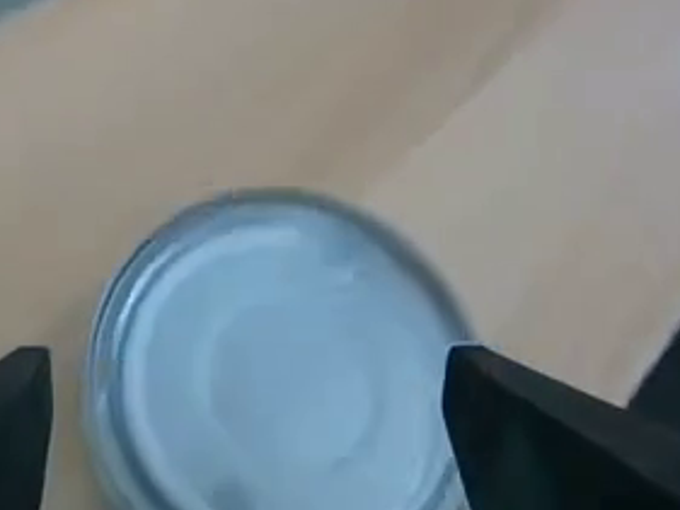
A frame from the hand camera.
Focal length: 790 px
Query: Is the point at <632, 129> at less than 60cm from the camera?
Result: yes
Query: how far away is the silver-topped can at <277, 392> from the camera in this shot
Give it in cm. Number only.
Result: 18.1
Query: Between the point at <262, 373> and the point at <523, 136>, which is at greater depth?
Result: point at <523, 136>
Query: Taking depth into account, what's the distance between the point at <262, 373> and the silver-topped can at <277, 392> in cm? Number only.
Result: 0.5
